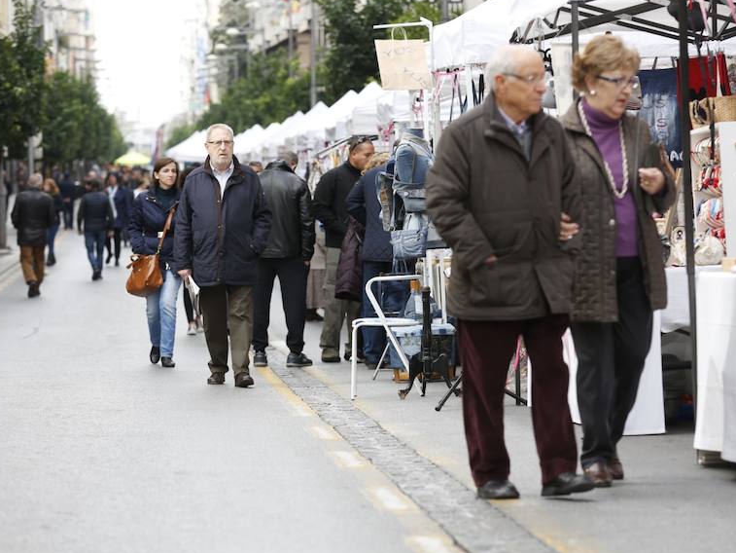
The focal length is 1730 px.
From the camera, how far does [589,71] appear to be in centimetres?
793

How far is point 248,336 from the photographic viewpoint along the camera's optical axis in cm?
1344

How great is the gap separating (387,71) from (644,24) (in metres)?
2.15

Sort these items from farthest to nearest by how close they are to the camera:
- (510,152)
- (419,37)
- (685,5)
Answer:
(419,37)
(685,5)
(510,152)

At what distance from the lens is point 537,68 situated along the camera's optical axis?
7564 mm

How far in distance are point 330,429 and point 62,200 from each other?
44.4 meters

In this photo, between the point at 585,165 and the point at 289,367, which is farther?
the point at 289,367

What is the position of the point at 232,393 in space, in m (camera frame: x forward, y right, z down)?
(13.05, -1.02, 0.88)

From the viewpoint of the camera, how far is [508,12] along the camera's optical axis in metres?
11.3

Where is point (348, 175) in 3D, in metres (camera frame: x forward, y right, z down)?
(15.88, -0.18, -0.92)

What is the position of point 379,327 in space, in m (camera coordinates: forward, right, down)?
(14.65, 0.10, 0.43)

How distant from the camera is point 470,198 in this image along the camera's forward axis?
748cm

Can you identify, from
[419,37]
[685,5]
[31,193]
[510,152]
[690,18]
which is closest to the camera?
[510,152]

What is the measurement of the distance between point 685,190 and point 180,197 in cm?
566

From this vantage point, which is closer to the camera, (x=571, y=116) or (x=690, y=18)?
(x=571, y=116)

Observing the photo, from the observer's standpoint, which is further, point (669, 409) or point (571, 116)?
point (669, 409)

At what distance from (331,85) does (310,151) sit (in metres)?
15.9

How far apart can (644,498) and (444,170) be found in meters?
1.75

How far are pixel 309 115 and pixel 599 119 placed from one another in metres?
23.0

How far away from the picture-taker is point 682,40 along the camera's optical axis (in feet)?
30.1

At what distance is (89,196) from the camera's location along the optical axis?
32.1 meters

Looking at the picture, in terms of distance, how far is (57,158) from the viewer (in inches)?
2791

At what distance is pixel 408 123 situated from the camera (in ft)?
64.5
